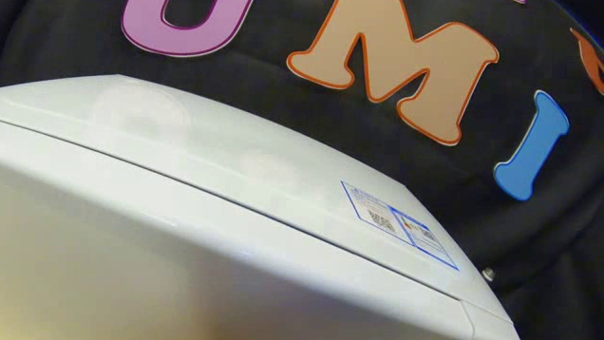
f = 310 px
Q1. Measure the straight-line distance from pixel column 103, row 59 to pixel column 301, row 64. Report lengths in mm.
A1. 408 mm

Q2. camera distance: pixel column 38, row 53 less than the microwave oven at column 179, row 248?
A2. no

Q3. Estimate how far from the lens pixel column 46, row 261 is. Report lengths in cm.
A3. 7.8 cm

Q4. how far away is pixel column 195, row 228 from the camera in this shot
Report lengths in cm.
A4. 8.0 cm

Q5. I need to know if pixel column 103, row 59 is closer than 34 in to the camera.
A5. yes

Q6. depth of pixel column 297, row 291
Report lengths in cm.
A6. 8.7 cm

